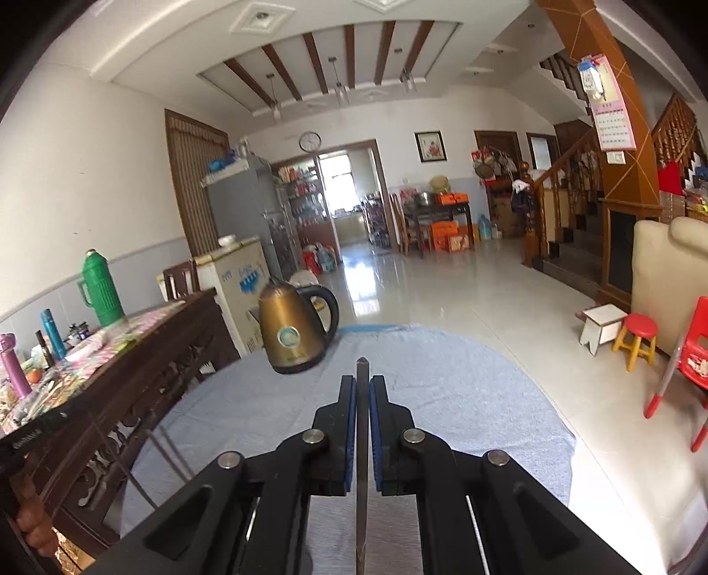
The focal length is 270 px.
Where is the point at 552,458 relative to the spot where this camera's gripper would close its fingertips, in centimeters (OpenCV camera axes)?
(28.8, 18.3, 15.3)

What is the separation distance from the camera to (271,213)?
2.96 m

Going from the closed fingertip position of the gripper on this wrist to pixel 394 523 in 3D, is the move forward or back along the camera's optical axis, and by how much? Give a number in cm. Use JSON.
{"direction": "forward", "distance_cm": 14.3}

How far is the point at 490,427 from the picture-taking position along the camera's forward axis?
1.250 feet

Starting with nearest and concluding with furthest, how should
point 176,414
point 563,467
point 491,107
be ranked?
point 563,467, point 176,414, point 491,107

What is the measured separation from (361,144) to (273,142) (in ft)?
4.96

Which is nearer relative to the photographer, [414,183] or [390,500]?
[390,500]

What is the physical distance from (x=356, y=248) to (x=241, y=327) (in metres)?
3.39

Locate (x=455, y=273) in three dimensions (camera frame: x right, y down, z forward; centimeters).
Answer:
(112.0, -42.7, 296.5)

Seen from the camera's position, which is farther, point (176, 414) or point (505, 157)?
point (505, 157)

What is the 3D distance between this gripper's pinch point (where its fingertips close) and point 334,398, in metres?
0.44

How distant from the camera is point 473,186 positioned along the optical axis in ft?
13.62

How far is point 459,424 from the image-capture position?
16.05 inches

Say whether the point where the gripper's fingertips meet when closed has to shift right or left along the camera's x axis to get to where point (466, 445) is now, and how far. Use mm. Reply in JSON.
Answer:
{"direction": "right", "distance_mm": 168}

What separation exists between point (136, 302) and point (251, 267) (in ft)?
3.49

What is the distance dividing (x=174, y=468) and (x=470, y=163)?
5216 millimetres

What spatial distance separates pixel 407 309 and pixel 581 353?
1481mm

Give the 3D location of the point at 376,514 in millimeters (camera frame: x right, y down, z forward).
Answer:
(25, 274, 289)

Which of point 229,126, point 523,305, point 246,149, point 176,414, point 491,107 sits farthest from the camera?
point 491,107

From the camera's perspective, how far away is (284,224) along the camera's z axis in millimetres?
3417

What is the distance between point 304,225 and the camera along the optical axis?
14.563 feet

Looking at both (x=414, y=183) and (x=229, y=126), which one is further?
(x=414, y=183)

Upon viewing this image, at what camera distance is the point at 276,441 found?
0.45 metres

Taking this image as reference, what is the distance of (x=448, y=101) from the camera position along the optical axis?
3.51m

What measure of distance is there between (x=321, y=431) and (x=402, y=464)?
28mm

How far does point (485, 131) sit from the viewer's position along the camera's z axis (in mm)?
3724

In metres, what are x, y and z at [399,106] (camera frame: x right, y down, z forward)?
(0.692, -3.458, 3.614)
